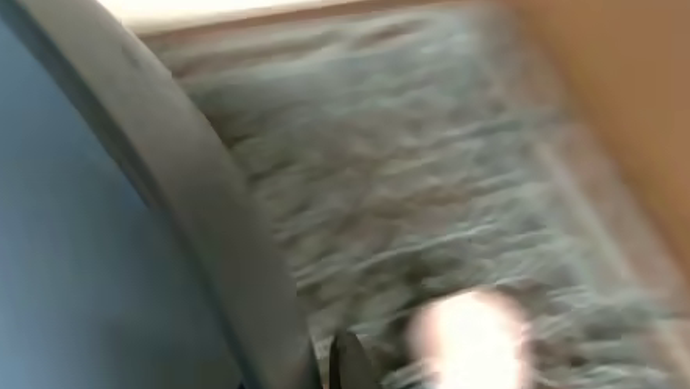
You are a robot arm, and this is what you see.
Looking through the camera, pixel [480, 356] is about 0.381 metres away.
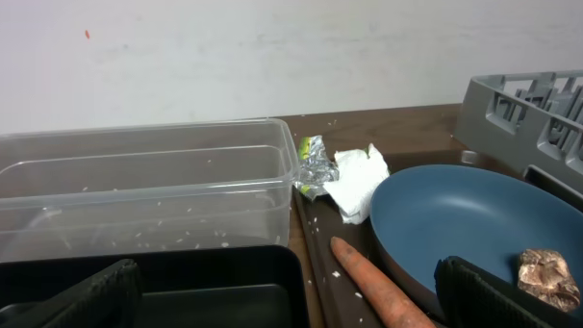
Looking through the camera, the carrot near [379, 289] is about 0.250 metres away.
